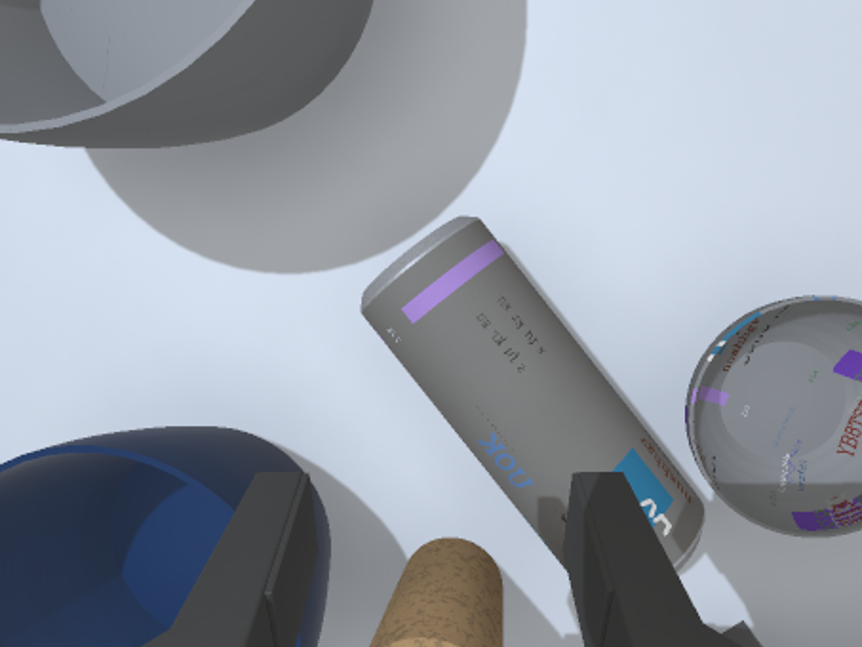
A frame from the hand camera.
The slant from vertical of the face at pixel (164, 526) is 90 degrees.
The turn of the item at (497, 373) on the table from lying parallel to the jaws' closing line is 51 degrees.
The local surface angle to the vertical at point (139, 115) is 3 degrees.
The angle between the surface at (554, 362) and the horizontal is 42 degrees.
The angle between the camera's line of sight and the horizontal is 79 degrees.
